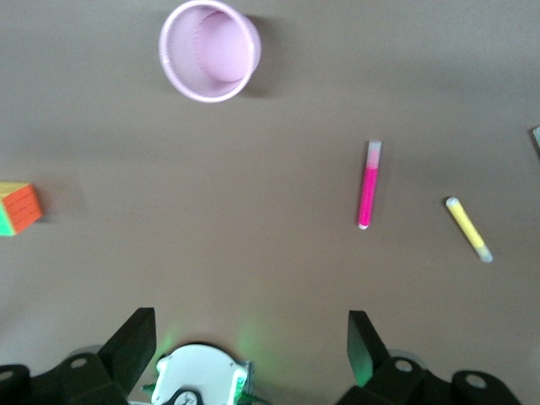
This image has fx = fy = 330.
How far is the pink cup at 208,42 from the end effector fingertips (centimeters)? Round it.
34 centimeters

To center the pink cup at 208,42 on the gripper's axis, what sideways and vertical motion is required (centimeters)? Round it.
left 7 centimeters, up 24 centimeters

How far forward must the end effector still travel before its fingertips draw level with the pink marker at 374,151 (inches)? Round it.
11 inches

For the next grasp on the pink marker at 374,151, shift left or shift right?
right

